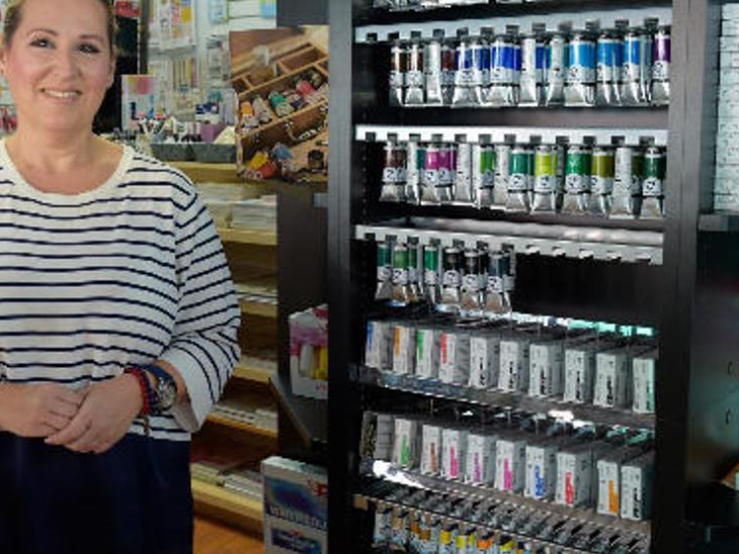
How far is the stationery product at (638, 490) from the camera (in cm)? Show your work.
Endpoints: (637, 457), (634, 520)
Physical size ≈ 13.4 cm
Apparent size = √((637 − 634)² + (520 − 457)²) = 63 px
Focal length ≈ 1160 px
Depth = focal length × physical size ÷ apparent size = 1160 × 13.4 ÷ 63 = 246.7 cm
